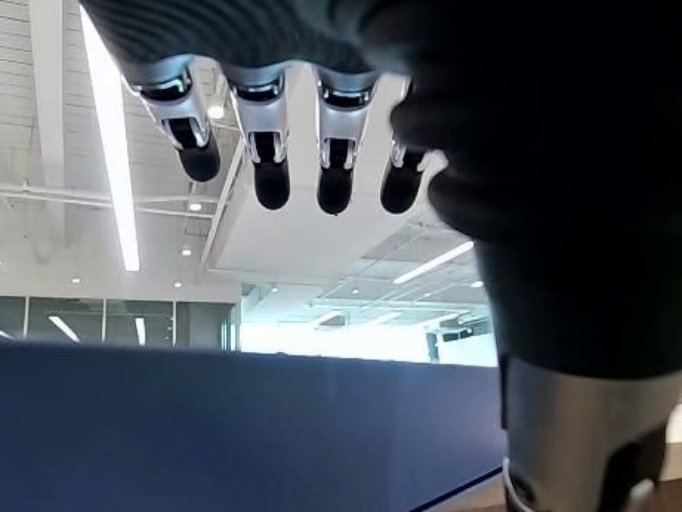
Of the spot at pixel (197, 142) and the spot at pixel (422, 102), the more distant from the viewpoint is the spot at pixel (197, 142).
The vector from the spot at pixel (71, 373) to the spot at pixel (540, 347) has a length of 72 mm.
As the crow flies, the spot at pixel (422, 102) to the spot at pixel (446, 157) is 8 mm.
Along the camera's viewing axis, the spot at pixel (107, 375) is 67 mm out.
